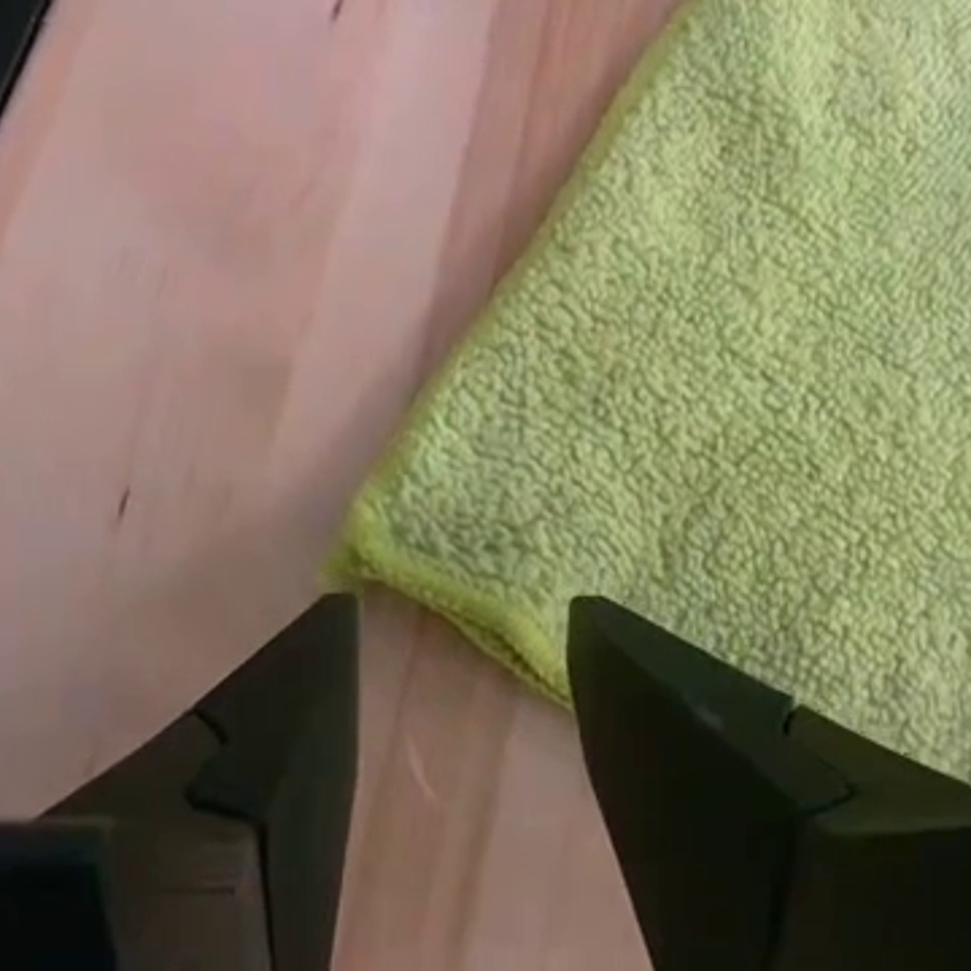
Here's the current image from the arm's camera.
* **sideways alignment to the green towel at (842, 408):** 63 millimeters right
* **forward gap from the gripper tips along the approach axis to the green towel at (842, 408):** 46 millimeters
